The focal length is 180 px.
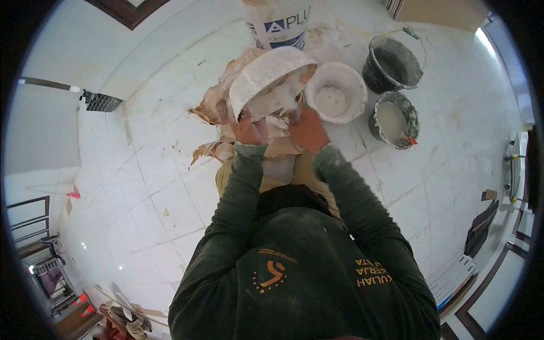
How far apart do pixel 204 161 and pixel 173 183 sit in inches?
10.02

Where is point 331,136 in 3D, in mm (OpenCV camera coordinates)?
(285, -160, 802)

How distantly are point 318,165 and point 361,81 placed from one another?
500mm

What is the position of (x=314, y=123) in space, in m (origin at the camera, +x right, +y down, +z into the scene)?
(0.082, -0.088, 0.327)

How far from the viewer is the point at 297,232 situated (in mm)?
327

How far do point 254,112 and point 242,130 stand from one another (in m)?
0.070

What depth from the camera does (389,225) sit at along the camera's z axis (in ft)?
0.887

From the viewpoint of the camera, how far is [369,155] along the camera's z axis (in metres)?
0.743

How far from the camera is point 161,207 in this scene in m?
0.874

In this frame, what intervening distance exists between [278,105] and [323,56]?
61.0cm

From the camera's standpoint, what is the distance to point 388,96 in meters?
0.578

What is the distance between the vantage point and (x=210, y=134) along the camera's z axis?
83.3 cm

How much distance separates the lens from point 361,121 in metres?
0.760

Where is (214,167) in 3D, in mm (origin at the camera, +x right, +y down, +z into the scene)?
(-291, -8, 850)

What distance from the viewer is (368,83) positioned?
70.4cm

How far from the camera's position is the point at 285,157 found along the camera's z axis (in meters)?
0.677

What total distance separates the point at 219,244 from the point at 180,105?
0.823 meters

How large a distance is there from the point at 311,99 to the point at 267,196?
1.336 ft
